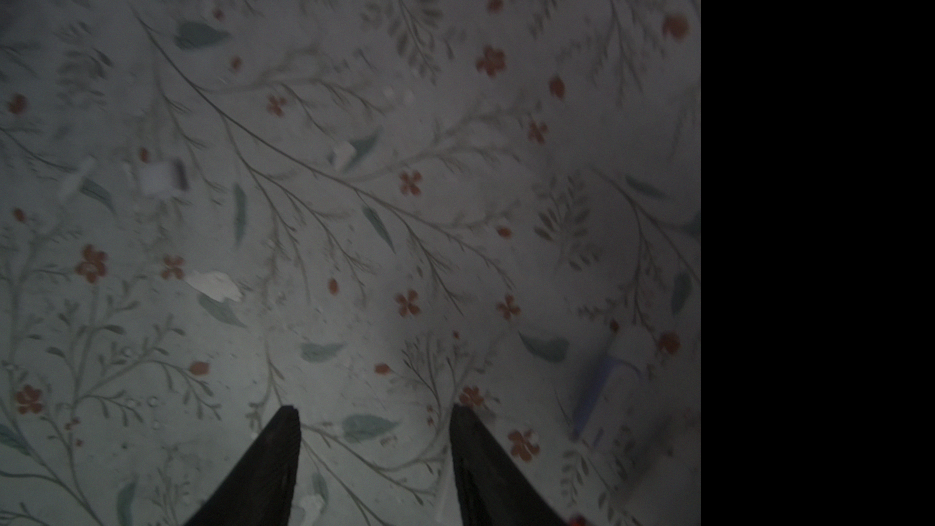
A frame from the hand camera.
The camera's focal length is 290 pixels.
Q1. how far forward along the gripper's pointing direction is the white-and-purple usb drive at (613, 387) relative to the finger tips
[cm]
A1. 4.4

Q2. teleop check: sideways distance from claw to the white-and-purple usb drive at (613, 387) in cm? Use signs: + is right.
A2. +12.0

